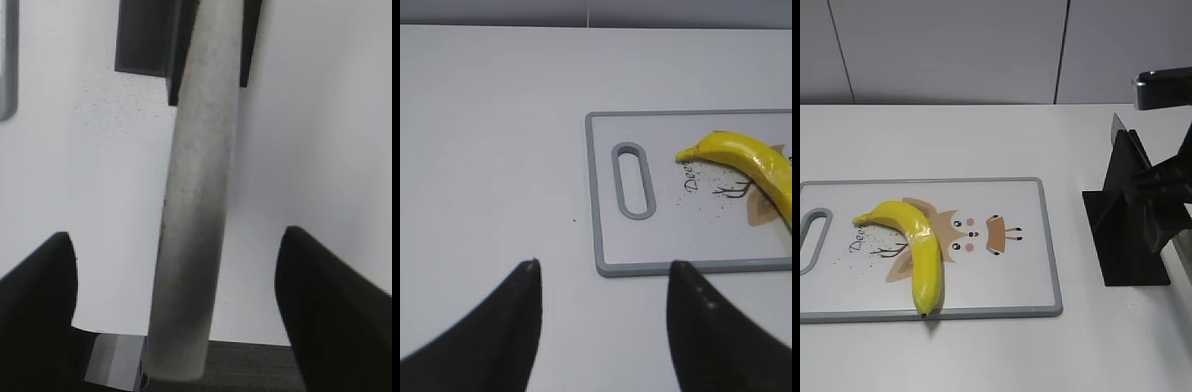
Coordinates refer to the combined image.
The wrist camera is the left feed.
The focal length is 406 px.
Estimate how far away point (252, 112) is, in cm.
24.9
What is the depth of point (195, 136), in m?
0.107
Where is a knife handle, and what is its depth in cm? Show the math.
Pixel: (194, 184)
Edge pixels: (167, 181), (227, 190)
Size in pixels = √((227 − 167)² + (190 − 181)²) = 61 px
Physical size ≈ 1.7 cm
Depth = focal length × physical size / size in pixels = 406 × 1.7 / 61 = 11.3 cm
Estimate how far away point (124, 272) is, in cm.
28.0
